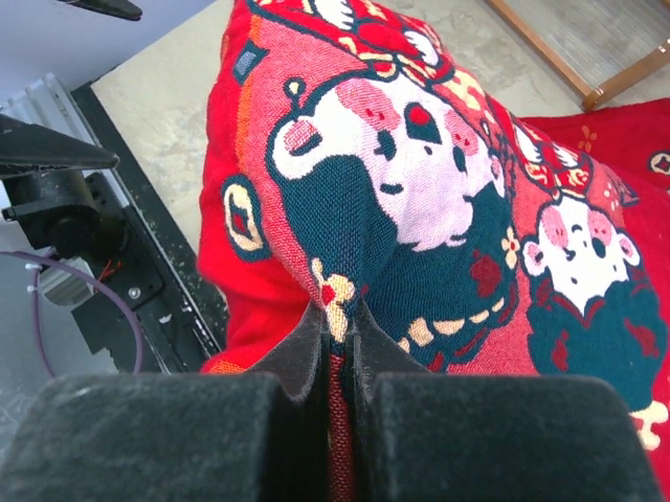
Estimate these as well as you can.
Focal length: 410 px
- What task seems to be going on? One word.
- Folding
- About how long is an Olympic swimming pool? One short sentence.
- An Olympic swimming pool is 50 metres long.
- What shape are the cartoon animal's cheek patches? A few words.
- Roughly round
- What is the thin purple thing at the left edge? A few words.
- A cable
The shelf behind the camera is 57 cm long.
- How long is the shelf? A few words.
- 57 cm
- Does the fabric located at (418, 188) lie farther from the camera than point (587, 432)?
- yes
